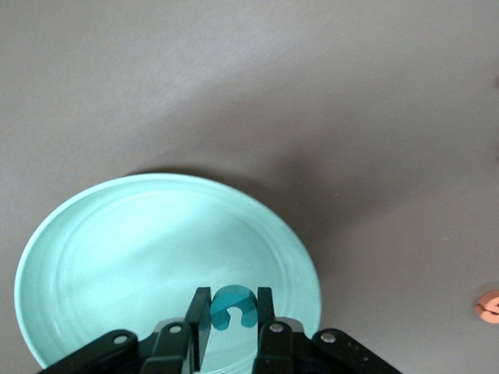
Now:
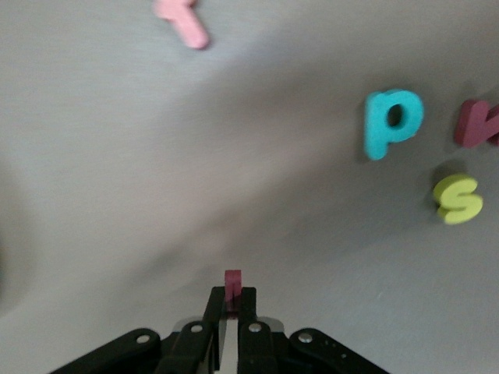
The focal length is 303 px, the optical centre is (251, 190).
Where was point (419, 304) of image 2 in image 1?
out of view
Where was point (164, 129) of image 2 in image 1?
[480, 221]
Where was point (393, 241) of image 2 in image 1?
out of view
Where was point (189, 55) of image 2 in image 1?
out of view
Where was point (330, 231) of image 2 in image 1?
out of view
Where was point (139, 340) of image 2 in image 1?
on the gripper
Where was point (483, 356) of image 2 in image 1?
out of view
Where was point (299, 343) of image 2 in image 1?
on the gripper
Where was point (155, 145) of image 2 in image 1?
[470, 231]
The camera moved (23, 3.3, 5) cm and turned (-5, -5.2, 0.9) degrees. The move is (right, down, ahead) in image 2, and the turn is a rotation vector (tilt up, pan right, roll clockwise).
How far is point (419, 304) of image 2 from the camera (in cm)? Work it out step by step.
In image 1: out of view, so can't triangulate
Depth ≈ 18.9 cm
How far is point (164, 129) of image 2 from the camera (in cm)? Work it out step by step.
In image 1: (480, 221)
Lens distortion: small
Without the rotation = (480, 221) rotated by (5, 5.2, -0.9) degrees = (526, 192)
Disparity in x = 526 − 164 = 362 px
Pixels from centre = 526 − 251 = 275 px
Depth = (focal length × move right − pixels from centre × move ahead) / disparity = (303 × 23 − 275 × 5) / 362 = (6969 − 1375) / 362 = 5594 / 362 = 15.5 cm
